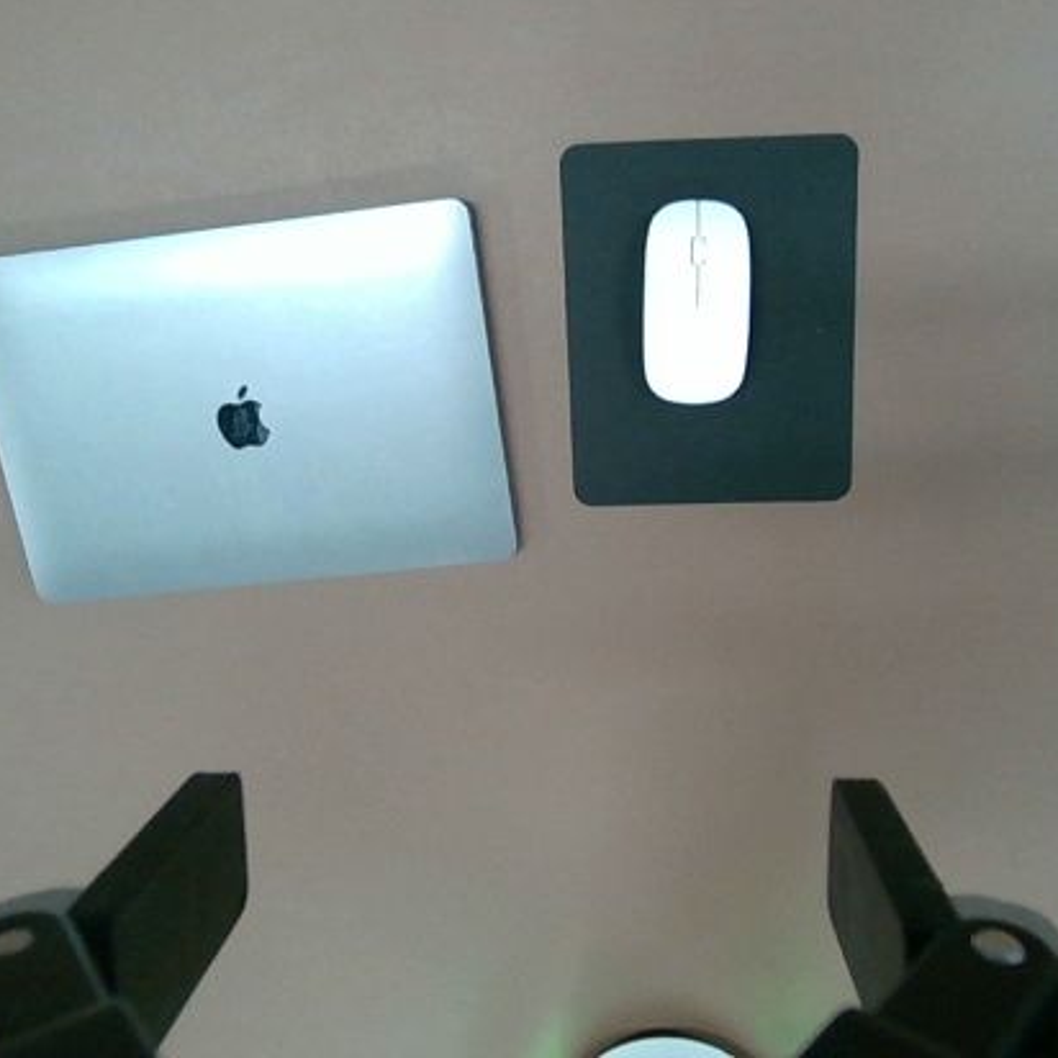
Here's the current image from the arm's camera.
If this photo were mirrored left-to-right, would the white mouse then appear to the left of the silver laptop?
yes
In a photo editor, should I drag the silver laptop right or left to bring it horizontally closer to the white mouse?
right
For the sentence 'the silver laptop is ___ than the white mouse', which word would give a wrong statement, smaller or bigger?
smaller
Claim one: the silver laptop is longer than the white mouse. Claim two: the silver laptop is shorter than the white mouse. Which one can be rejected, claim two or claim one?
claim two
